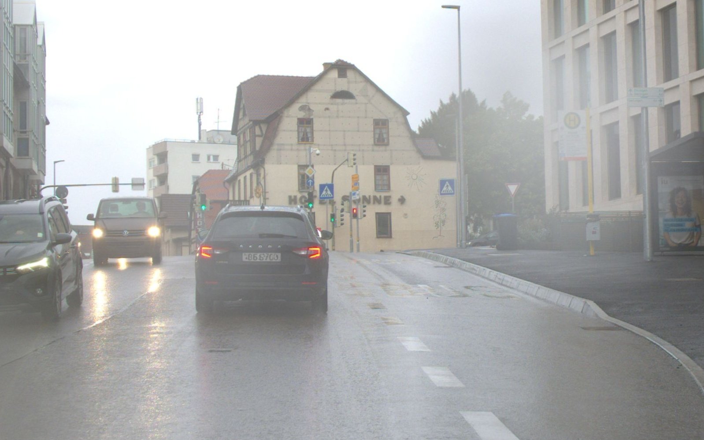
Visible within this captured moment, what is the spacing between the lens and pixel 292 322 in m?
18.5

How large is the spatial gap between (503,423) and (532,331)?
7.38m

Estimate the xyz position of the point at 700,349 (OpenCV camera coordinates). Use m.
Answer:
(3.62, 1.34, 15.68)

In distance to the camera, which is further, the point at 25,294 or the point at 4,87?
the point at 4,87

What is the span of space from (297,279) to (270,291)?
424mm

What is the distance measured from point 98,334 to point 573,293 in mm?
9100

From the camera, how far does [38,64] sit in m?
57.4

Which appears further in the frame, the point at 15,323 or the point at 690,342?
the point at 15,323

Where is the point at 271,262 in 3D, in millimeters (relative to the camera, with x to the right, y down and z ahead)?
(-1022, 532, 19060)

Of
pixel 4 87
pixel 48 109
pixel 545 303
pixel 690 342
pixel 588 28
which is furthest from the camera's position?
pixel 588 28

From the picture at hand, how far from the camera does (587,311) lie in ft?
71.1

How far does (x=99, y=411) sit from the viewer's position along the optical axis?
428 inches

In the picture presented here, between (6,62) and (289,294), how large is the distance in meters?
30.1

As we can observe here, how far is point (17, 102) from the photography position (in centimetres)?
4708

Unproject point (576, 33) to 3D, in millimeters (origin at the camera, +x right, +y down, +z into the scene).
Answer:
(10039, -8319, 67693)

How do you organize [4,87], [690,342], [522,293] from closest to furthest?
[690,342], [522,293], [4,87]

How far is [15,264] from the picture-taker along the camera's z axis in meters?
19.5

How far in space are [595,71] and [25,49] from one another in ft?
89.1

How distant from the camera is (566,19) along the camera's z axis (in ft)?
227

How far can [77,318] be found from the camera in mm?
19634

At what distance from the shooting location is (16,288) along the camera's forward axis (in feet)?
63.8

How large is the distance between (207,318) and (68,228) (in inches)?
112

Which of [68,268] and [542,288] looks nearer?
[68,268]
